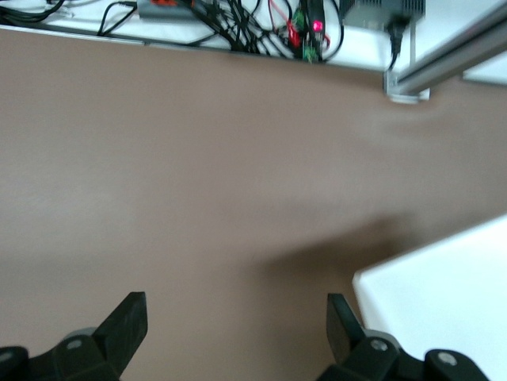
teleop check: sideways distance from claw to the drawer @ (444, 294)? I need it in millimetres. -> From here, 206 millimetres right.
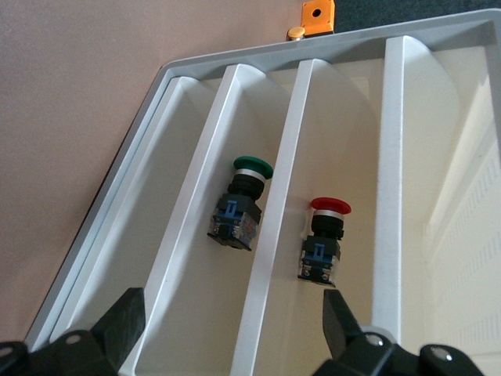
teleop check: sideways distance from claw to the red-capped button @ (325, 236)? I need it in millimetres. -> From here, 76 millimetres right.
